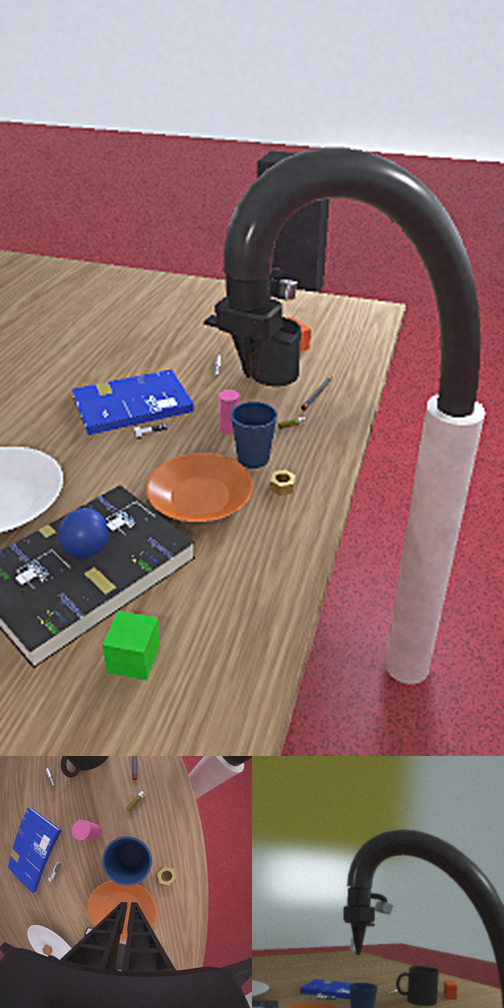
Question: distance camera the spot at (193, 766)
I need it in cm. No need to be exact. Reply in plain English.
Answer: Estimated at 60 centimeters.

Question: What's the camera depth reading for the pencil near (134, 767), in cm? No need to be exact. Reply in plain English.
Answer: Estimated at 18 centimeters.

Question: Tell me the distance from the viewpoint to the cup near (127, 861). I need it in cm. No need to be exact. Reply in plain English.
Answer: 25 centimeters from the camera.

